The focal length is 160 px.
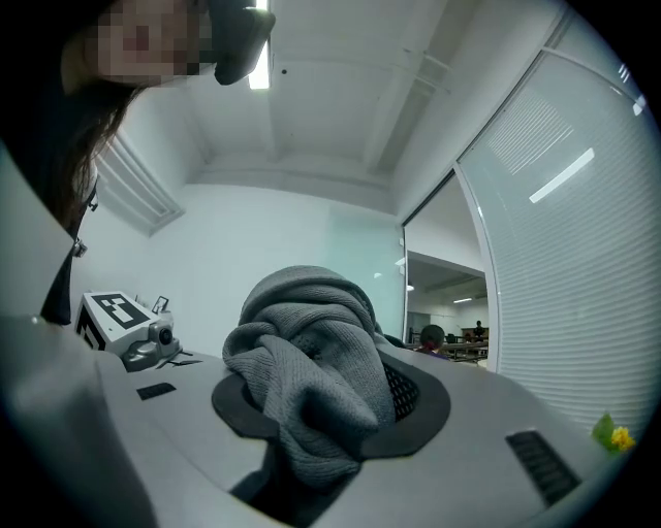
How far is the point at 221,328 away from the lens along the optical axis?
4.094ft

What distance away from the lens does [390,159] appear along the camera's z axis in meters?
2.085

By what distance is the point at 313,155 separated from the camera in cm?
221.7

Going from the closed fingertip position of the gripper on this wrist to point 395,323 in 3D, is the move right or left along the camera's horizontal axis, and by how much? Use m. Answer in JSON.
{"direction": "right", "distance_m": 0.634}

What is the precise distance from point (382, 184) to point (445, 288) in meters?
4.442

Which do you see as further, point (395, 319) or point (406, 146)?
point (406, 146)

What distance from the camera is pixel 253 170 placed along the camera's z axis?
78.42 inches

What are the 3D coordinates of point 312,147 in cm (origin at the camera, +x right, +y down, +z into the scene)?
(-29.6, -181.1, 210.3)

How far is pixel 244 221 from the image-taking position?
1.579 metres

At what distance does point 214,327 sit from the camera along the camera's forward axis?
1237mm

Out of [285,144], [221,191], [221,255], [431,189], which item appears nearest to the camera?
[431,189]

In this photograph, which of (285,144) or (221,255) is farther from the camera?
(285,144)

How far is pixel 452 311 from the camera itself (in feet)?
15.432

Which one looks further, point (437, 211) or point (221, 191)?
point (437, 211)

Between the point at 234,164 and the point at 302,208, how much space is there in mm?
1551

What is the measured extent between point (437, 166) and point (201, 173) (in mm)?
3201

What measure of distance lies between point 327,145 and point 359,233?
157.1 centimetres

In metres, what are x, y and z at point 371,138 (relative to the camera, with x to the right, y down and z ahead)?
(0.560, -1.758, 1.813)

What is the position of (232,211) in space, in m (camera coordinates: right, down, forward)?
(-1.151, -0.606, 1.601)

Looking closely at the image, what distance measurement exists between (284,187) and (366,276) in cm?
160.4

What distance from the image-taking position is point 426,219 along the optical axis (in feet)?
6.923

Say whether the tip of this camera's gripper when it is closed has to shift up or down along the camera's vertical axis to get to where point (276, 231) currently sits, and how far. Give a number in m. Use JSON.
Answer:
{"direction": "up", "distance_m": 0.393}

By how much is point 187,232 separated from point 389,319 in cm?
248.0

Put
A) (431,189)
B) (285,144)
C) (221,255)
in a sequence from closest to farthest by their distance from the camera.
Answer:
(431,189), (221,255), (285,144)

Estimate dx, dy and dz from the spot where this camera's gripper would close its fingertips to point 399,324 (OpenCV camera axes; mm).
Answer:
(679, 551, 1314)

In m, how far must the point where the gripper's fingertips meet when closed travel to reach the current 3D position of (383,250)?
1.651

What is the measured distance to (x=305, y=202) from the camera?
1.729 metres
